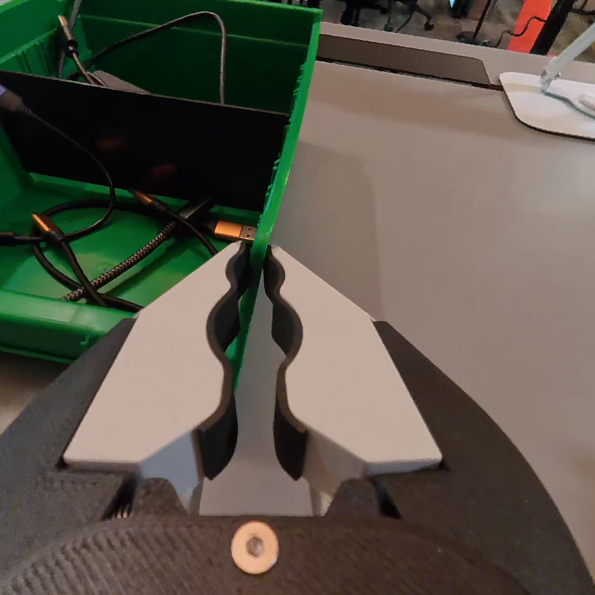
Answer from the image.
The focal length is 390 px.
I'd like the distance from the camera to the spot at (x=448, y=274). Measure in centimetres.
27.8

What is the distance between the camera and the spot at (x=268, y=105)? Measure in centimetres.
33.6

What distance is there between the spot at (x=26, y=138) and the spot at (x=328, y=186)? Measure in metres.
0.224

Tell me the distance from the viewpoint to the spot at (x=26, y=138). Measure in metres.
0.241

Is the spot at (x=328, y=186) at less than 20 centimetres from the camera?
No.

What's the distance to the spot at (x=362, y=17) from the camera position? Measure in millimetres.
3171

